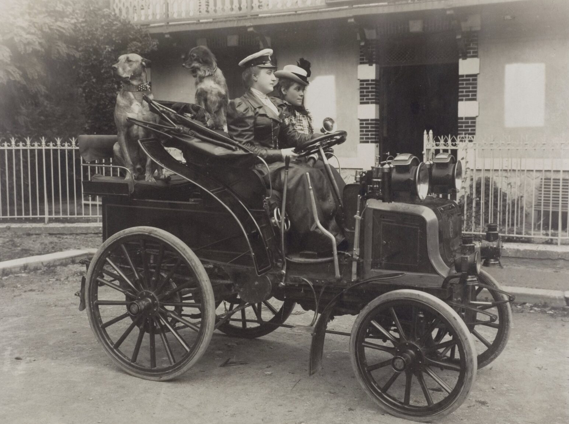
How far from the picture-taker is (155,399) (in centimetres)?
367

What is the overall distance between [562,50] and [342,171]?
4.38 m

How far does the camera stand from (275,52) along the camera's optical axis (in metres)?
12.3

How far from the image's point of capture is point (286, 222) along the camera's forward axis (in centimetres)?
385

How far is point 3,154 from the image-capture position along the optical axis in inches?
464

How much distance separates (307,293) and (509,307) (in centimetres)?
135

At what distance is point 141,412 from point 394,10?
8.84 m

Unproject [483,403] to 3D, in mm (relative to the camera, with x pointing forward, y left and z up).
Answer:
(3612, -1195, -1153)

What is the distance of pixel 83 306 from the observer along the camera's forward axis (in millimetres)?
4263

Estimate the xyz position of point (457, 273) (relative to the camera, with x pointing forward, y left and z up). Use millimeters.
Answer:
(3324, -953, -341)

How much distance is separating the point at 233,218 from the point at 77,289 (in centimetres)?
343

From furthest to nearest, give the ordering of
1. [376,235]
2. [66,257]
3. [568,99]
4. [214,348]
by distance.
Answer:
[568,99]
[66,257]
[214,348]
[376,235]

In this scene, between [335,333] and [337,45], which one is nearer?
[335,333]

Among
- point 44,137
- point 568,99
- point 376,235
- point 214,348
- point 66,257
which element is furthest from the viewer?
point 44,137

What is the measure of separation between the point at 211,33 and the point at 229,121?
28.1 feet

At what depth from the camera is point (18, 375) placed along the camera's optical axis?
160 inches

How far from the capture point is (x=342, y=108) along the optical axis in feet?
39.0

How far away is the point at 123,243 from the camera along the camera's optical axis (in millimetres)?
4060

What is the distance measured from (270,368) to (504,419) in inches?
62.2

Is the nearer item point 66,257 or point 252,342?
point 252,342

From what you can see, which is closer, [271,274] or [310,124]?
[271,274]

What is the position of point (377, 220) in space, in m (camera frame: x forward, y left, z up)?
(3.52, -0.54, -0.05)

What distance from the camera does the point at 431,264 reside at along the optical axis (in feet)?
11.1
